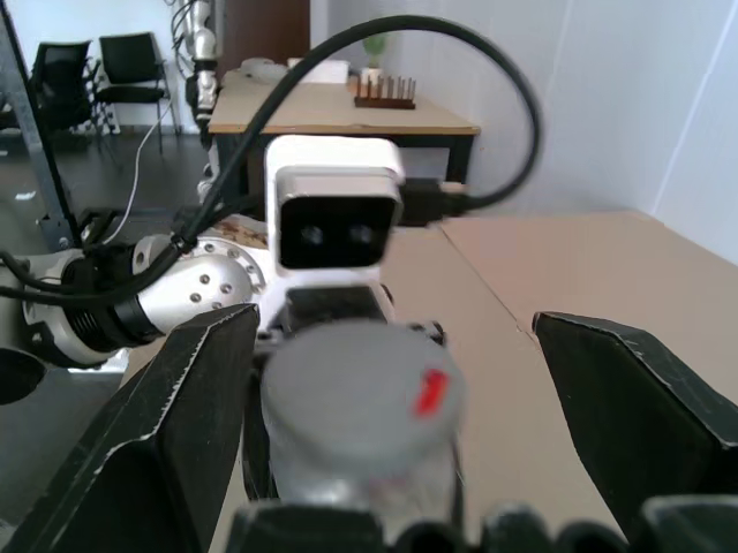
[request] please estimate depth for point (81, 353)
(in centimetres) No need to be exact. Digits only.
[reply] 25
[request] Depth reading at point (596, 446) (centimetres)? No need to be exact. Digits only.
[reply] 8
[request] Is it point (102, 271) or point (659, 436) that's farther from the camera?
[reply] point (102, 271)
